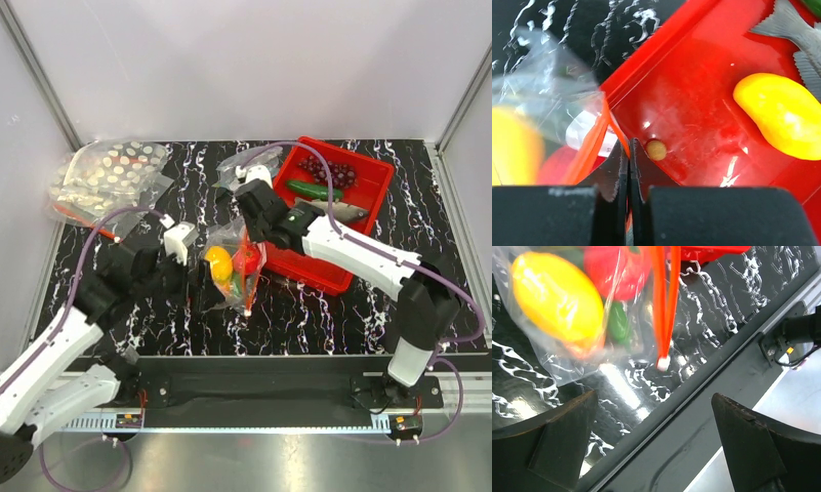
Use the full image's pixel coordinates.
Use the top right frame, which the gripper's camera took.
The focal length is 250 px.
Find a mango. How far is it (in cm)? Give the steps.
Position in the image: (785, 112)
Opposite edges: (765, 138), (811, 94)
Span in the image = sqrt((811 - 765)**2 + (138 - 94)**2) = 64 px
Actual span ~ 6.4 cm
Depth = focal length * actual span / span in the image = 250 * 6.4 / 64 = 25.0 cm
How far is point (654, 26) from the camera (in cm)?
30.2
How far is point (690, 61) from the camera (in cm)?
29.9
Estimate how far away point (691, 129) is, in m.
0.30
